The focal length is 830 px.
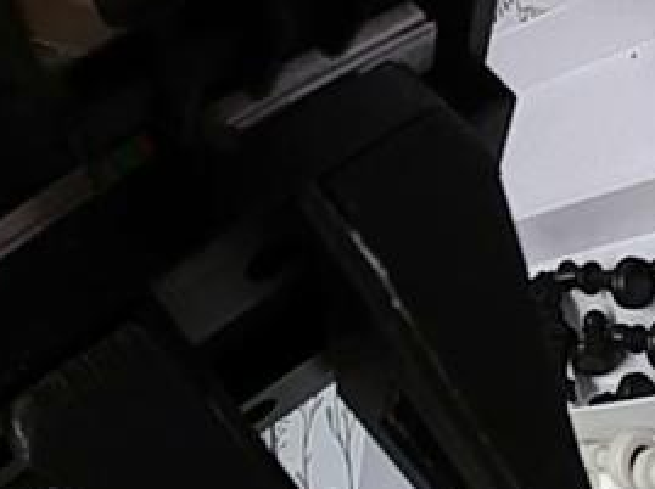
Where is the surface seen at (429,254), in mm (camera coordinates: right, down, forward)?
(11, 1, 91)

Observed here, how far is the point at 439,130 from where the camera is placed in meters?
0.096

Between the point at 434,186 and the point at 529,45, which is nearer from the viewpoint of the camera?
the point at 434,186

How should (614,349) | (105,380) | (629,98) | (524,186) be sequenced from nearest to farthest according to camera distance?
(105,380), (614,349), (629,98), (524,186)

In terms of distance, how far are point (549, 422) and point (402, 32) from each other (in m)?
0.055

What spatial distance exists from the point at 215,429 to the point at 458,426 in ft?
0.086

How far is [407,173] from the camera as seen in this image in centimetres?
9.4

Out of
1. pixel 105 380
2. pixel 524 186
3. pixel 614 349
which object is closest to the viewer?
pixel 105 380

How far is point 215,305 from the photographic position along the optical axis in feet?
0.331

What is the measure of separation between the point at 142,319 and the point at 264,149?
0.024m

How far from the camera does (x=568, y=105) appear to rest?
14.17 inches

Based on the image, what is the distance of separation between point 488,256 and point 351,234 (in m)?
0.016

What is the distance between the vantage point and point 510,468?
8.6 centimetres

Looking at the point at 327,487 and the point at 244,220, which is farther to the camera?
the point at 327,487

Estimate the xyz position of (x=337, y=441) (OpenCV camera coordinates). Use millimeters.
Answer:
(4, 91, 378)

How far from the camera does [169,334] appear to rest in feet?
0.287

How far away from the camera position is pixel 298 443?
1.311 feet

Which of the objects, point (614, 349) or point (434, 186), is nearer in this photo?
point (434, 186)

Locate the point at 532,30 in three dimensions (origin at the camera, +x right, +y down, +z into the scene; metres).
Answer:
(0.090, -0.099, 0.362)

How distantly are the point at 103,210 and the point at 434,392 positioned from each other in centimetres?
4.2

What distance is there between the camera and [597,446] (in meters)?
0.261

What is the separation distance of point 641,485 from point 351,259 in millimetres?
190

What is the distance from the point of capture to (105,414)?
8.3cm
